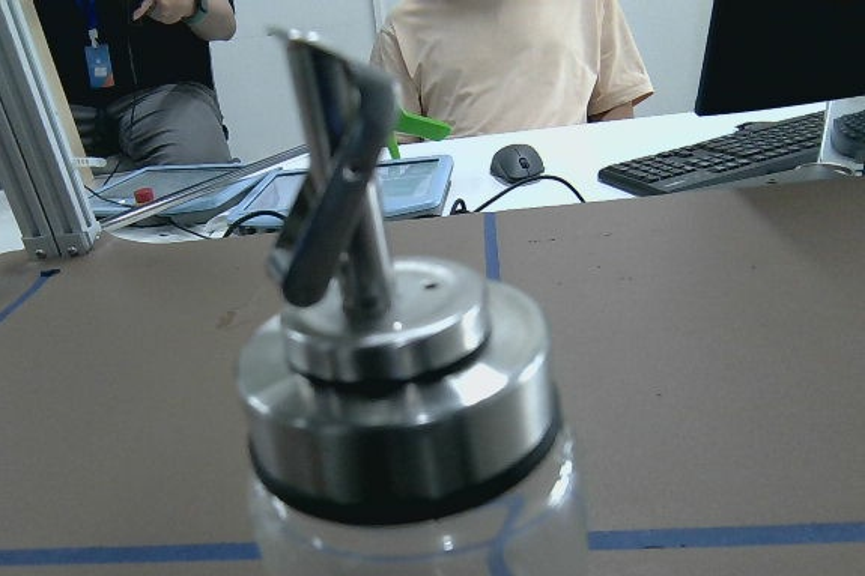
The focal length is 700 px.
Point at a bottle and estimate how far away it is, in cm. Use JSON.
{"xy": [418, 504], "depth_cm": 10.4}
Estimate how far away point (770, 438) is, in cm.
32.3
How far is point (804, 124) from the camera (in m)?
1.013
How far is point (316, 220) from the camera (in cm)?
9.8
